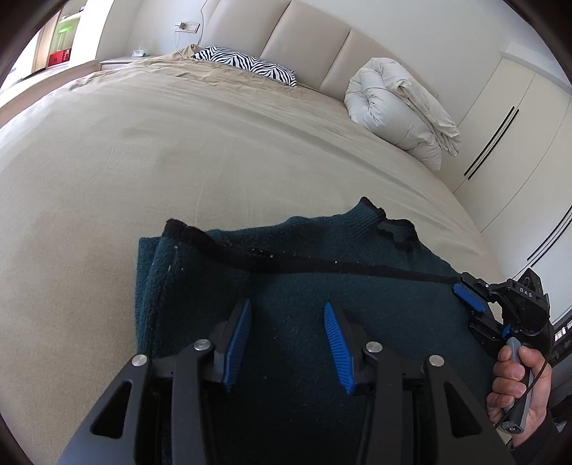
**Question:** What's the camera's distance to pixel column 322, row 81? (in inches) Number only.
**Answer:** 44.4

**Question:** What's the camera's distance to pixel column 335, row 235? (in inches) Number only.
**Answer:** 7.1

**Question:** Range to pixel column 221, row 144? (in inches) Number only.
**Answer:** 9.6

**Question:** From the camera, how far is pixel column 319, row 99? (in inches) Number only.
**Answer:** 37.6

